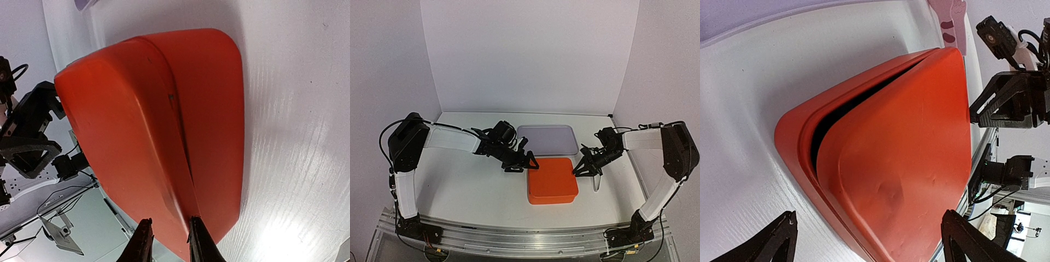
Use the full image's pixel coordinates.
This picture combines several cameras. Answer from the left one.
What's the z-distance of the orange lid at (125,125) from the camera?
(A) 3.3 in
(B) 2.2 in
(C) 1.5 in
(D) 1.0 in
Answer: (A) 3.3 in
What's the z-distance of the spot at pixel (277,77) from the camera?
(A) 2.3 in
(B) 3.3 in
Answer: (B) 3.3 in
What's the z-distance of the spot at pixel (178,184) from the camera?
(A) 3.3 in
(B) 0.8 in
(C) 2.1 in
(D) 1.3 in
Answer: (A) 3.3 in
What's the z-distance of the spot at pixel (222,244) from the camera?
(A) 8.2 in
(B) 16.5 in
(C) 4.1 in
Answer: (A) 8.2 in
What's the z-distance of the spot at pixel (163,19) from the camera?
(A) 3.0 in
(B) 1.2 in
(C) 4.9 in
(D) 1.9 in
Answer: (C) 4.9 in
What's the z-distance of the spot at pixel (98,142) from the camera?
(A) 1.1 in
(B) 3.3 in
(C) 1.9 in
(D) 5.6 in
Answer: (D) 5.6 in
